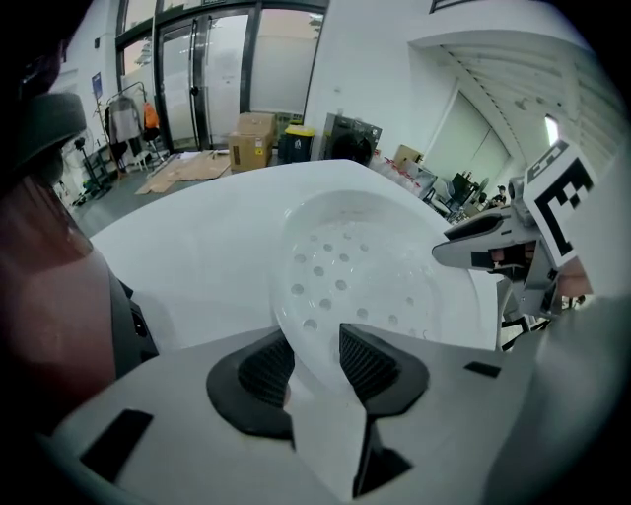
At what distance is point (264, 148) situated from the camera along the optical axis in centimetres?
157.7

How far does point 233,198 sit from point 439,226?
18.52 inches

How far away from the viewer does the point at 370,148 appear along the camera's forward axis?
4.988 feet

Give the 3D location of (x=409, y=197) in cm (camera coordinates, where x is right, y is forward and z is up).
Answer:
(27.3, 38.2, 16.0)

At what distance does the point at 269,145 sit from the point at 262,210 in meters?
2.204

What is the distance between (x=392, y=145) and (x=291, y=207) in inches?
115.45

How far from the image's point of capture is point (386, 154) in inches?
88.27

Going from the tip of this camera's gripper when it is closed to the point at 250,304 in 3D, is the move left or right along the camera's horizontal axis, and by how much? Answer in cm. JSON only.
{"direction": "left", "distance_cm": 7.1}

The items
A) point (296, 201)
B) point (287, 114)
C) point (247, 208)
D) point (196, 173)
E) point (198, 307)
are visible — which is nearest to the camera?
point (198, 307)

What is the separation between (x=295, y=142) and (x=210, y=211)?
2.107 meters

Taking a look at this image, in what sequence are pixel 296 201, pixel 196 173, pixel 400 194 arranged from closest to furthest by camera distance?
pixel 296 201, pixel 400 194, pixel 196 173

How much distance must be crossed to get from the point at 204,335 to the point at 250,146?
2.077 meters

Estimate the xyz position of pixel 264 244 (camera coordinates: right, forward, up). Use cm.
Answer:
(-6.5, 18.0, 1.0)

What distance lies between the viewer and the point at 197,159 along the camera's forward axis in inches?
69.48

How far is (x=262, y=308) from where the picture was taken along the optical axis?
13.2 centimetres

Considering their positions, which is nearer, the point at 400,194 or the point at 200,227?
the point at 200,227

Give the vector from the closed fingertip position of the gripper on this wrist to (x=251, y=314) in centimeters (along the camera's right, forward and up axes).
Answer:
(-6.8, 1.6, -0.4)

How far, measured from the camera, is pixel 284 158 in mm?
2002

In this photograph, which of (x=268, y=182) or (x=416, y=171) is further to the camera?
(x=416, y=171)

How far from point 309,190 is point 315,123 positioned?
2.367m

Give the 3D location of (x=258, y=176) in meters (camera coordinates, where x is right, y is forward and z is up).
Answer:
(-0.121, 0.282, 0.160)

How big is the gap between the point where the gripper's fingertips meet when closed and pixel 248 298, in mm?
78

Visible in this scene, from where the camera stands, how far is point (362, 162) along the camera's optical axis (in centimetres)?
166.2

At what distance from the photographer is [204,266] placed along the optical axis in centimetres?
14.4

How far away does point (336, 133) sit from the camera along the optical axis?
1378mm

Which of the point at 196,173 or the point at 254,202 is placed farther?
the point at 196,173
